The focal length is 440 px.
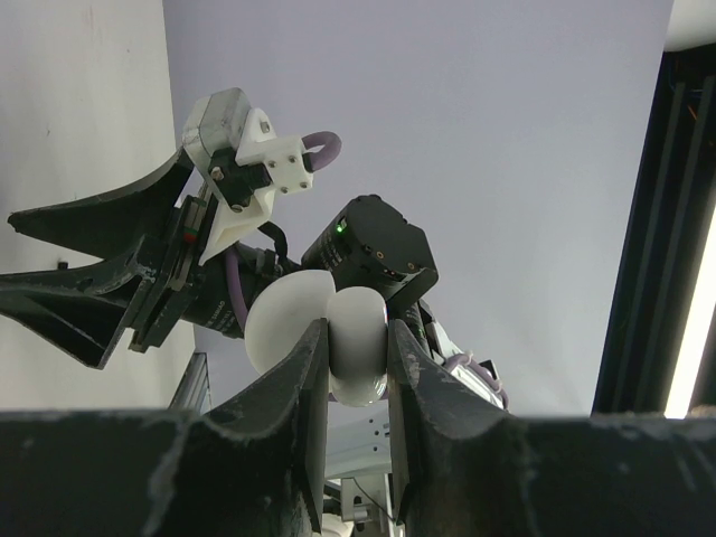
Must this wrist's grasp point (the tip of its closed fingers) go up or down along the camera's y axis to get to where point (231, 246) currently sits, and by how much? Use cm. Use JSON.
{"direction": "up", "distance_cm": 3.1}

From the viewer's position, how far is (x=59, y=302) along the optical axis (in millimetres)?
226

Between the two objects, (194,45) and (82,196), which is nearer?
(82,196)

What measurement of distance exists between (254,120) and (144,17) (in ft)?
1.591

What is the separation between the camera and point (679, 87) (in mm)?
2111

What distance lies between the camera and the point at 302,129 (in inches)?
30.60

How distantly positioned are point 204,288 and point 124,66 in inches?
14.95

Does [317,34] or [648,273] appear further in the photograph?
[648,273]

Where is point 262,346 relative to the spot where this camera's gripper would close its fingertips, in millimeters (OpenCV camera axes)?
(-36, 10, 12)

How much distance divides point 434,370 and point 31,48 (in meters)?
0.369

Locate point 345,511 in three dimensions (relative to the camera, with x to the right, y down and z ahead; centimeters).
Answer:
(-5.1, 62.5, 110.8)

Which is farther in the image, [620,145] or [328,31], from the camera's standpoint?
[620,145]

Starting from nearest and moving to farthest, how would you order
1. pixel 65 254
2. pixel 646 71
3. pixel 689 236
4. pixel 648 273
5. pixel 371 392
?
1. pixel 371 392
2. pixel 65 254
3. pixel 646 71
4. pixel 689 236
5. pixel 648 273

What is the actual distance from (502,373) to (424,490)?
3.243 ft

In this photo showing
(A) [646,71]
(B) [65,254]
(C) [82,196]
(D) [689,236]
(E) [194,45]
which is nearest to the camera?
(B) [65,254]

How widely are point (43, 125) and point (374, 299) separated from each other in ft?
1.027

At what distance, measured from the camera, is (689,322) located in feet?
6.354

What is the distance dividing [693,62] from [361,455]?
8.302ft

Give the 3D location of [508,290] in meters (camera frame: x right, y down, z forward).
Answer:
(0.308, 0.049, 0.938)

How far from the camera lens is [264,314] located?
0.159 meters

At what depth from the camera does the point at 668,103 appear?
2.138 metres

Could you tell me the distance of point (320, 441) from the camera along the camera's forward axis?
0.372 ft

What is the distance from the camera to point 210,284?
24.5 cm

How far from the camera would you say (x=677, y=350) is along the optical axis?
6.889 ft

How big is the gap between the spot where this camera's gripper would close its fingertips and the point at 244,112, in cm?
12.4

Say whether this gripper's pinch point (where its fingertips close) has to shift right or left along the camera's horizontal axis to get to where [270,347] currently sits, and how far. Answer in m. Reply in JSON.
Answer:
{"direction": "left", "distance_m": 0.033}

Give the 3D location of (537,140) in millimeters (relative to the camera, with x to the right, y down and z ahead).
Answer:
(340, -251, 857)
